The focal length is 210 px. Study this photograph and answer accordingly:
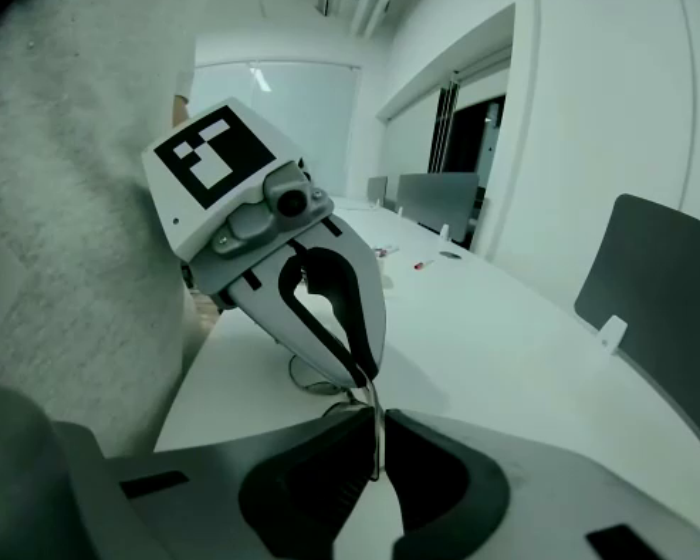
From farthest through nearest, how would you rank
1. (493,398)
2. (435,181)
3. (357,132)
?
(357,132), (435,181), (493,398)

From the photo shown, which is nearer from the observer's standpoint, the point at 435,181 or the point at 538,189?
the point at 538,189

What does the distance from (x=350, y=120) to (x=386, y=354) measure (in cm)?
290.3

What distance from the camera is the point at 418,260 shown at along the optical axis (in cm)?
51.6

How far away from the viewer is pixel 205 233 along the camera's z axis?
11.6 cm

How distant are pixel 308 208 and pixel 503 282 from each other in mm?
502

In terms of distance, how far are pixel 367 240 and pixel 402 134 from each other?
6.047ft

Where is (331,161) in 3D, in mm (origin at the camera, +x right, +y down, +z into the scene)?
(-247, -1444, 2490)

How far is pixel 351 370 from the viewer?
0.13 m

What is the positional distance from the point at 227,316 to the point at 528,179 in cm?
82.1

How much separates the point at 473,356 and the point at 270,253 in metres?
0.23

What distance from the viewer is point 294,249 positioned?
0.15 meters

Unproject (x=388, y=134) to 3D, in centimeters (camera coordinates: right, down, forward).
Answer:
(40.1, -170.7, 225.5)

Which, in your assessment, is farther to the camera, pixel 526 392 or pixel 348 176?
pixel 348 176

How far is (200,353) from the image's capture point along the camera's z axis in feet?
0.64

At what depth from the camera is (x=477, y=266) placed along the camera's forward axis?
530 mm

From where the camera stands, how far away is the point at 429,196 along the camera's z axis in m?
0.94

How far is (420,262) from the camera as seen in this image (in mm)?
498

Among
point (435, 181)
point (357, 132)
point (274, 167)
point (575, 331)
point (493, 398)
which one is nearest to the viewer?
point (274, 167)

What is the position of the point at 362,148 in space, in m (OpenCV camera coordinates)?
(0.122, -1.609, 2.443)

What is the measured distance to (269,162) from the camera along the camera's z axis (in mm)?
121

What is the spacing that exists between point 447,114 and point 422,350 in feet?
5.48

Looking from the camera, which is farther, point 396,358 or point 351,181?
point 351,181
